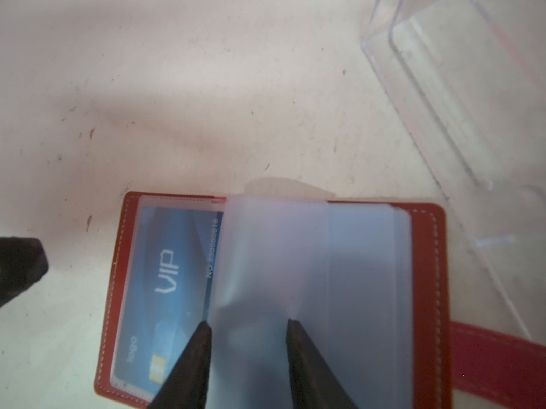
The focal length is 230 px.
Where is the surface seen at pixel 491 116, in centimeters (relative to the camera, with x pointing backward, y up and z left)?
(-10.2, 3.3, -8.5)

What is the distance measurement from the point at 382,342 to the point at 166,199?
117 mm

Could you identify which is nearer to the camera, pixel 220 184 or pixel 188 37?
pixel 220 184

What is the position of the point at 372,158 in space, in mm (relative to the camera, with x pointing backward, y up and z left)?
(-110, 20, -44)

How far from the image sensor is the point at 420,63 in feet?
0.365

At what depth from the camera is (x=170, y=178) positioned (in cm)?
13.3

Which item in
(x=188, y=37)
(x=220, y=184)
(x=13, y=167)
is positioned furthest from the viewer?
(x=13, y=167)

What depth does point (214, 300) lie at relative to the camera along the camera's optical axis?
10.6cm

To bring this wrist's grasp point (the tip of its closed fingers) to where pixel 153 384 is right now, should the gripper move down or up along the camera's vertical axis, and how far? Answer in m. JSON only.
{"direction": "down", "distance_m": 0.033}

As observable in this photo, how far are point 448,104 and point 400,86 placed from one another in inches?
0.79

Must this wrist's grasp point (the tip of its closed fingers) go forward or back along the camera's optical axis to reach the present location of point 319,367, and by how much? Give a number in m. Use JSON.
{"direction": "back", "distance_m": 0.024}

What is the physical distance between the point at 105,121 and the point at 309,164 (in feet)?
0.487

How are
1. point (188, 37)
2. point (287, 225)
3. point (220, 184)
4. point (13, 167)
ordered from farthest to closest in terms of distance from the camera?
1. point (13, 167)
2. point (188, 37)
3. point (220, 184)
4. point (287, 225)

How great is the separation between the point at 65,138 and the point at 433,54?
0.780ft

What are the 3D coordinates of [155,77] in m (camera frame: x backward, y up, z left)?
(-0.148, 0.082, 0.081)

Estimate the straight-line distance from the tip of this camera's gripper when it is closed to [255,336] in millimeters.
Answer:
9

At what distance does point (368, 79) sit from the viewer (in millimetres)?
116

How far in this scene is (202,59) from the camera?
14.1 cm

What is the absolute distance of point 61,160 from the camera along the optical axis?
15.7 cm

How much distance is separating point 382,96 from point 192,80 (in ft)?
0.356

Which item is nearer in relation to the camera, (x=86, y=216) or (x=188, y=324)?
(x=188, y=324)

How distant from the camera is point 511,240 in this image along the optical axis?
0.095 metres

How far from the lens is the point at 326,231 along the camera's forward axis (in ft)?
0.331

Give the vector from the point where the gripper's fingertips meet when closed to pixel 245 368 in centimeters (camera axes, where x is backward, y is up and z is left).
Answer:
(-0.6, -1.7, -0.1)

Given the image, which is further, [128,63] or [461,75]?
[128,63]

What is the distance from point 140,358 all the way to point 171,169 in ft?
0.318

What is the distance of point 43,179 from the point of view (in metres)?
0.159
